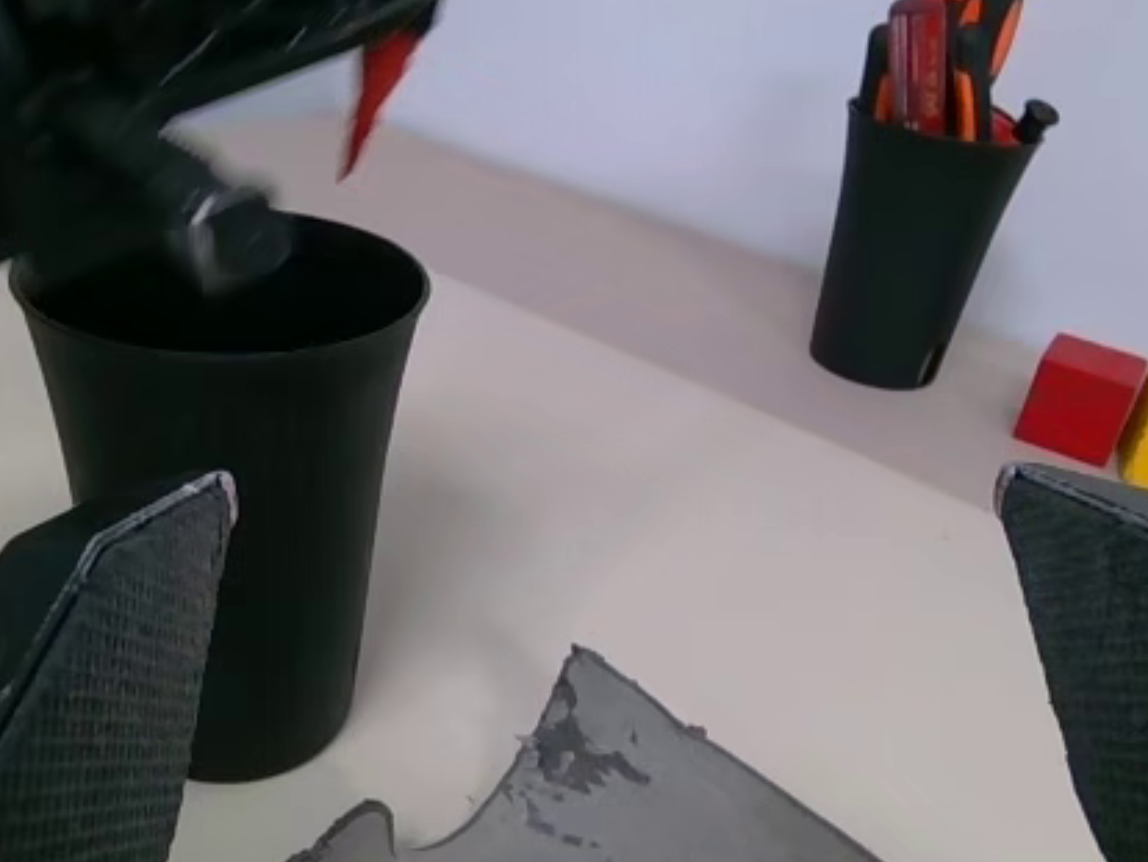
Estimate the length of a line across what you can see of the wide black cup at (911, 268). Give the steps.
True size ≈ 10.8 cm
Opposite edges: (885, 386), (941, 137)
Size in pixels = √((941 - 885)² + (386 - 137)²) = 255 px
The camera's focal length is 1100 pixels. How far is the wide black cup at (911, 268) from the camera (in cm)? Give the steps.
Distance = focal length · true size / size in pixels = 1100 · 10.8 / 255 = 46.6 cm
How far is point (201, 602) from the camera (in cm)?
9.6
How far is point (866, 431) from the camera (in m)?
0.447
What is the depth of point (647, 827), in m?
0.247
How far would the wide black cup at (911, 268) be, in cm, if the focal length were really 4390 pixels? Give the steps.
Distance = focal length · true size / size in pixels = 4390 · 10.8 / 255 = 185.9 cm
